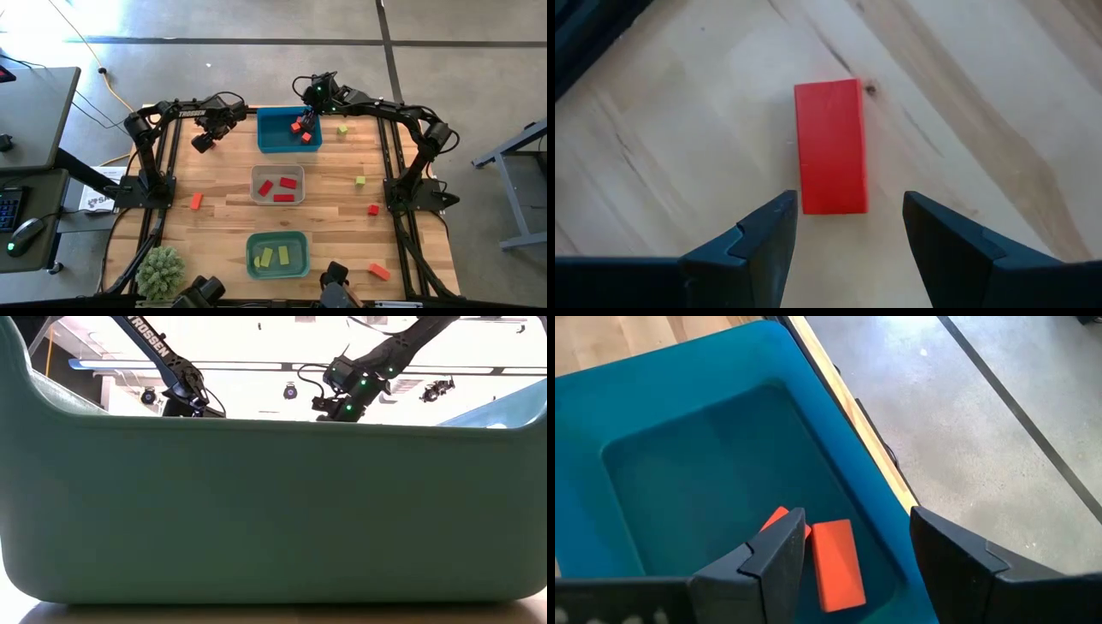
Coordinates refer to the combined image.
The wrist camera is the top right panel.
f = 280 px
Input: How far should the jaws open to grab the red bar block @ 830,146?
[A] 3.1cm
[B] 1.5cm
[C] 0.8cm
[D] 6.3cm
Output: A
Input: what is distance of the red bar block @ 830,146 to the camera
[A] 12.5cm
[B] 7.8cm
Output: A
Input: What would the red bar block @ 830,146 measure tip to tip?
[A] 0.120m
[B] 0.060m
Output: B
